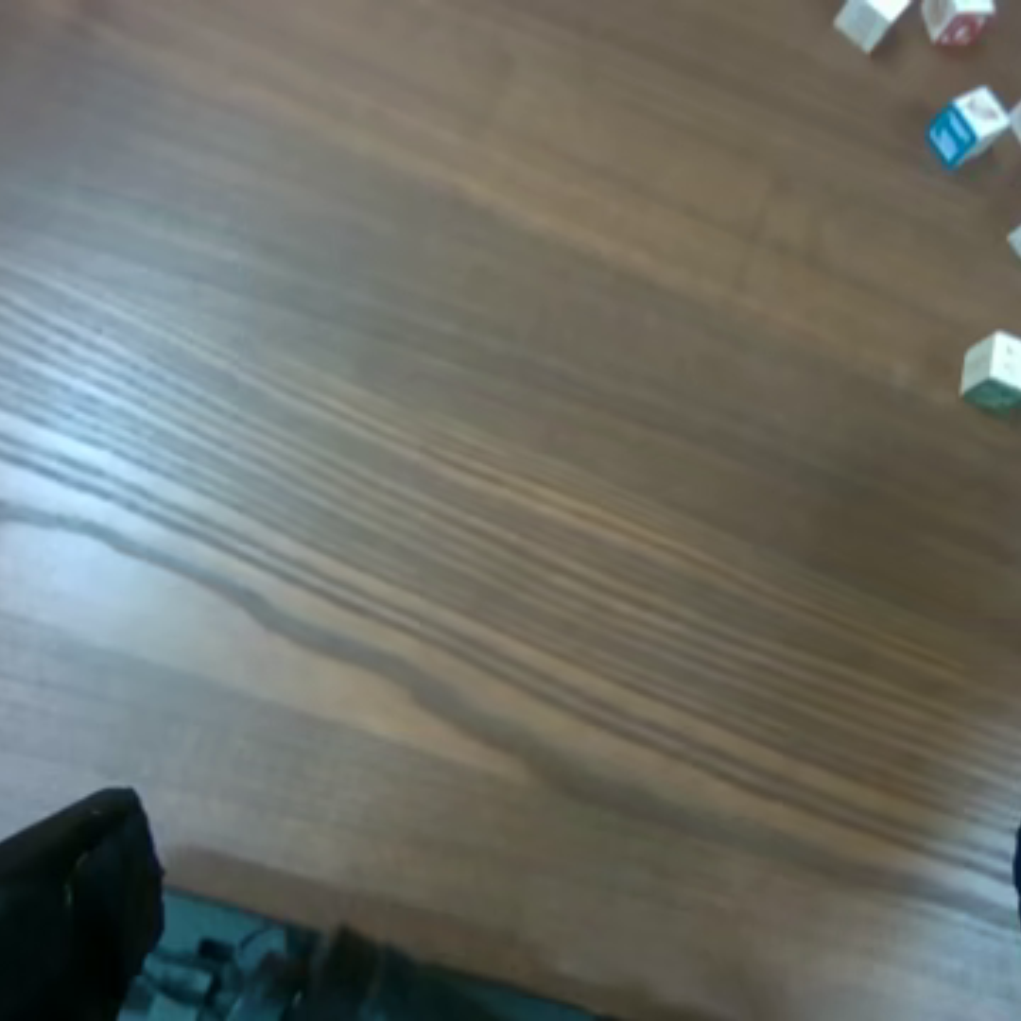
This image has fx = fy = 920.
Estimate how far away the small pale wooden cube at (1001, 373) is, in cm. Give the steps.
Real size ≈ 4.3 cm
Opposite edges: (1001, 333), (1001, 409)
Size in the image = 409 - 333 = 76 px
Depth = focal length * real size / size in the image = 920 * 4.3 / 76 = 52.1 cm
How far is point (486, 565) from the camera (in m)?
0.440
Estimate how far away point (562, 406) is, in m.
0.471
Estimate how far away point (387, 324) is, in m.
0.459
